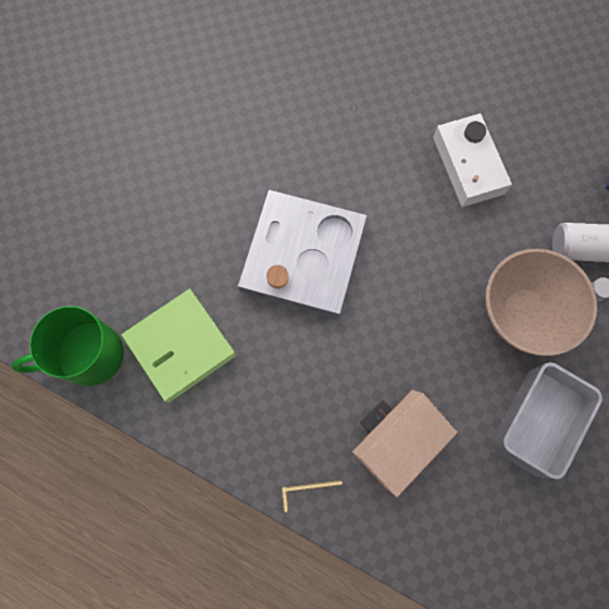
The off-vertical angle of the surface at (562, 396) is 90°.
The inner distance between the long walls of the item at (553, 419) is 0.08 meters.
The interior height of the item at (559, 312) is 0.06 meters.
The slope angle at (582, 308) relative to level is 63°.
